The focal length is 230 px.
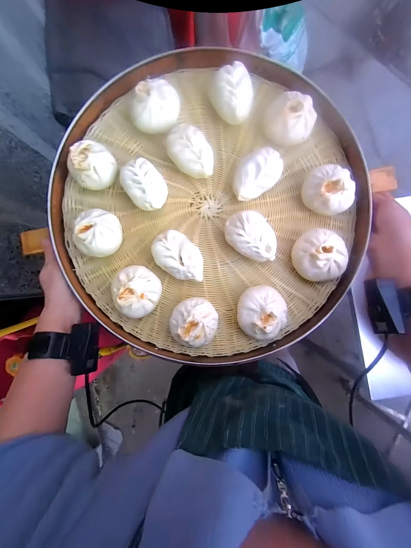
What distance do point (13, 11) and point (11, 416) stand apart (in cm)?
95.3

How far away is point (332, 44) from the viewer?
1380 millimetres

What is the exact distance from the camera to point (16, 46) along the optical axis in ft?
1.921

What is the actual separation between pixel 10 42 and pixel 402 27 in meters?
1.985

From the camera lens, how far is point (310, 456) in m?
0.185

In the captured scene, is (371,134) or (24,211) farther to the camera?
(371,134)

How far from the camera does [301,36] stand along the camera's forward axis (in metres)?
1.062

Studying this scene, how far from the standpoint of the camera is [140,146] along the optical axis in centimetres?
38.2

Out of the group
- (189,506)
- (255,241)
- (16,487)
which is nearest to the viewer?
(189,506)

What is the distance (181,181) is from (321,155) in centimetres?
23.9

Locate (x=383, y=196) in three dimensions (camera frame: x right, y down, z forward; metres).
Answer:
(0.283, -0.123, 0.359)

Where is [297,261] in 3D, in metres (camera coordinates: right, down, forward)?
(0.141, -0.019, 0.345)

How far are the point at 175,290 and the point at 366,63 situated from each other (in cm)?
198.5

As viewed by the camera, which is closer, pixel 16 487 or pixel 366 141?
pixel 16 487

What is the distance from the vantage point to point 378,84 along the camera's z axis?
1457mm

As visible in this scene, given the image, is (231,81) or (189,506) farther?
(231,81)

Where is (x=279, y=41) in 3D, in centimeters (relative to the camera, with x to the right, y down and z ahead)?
(33.1, -103.9, 100.8)

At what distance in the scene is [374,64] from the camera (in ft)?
4.575

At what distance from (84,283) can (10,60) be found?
0.652 metres

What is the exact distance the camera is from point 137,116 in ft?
1.164

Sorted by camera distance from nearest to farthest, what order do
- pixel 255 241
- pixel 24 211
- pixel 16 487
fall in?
pixel 16 487 → pixel 255 241 → pixel 24 211

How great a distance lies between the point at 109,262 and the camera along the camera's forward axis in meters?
0.369

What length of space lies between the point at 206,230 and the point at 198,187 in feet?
0.239
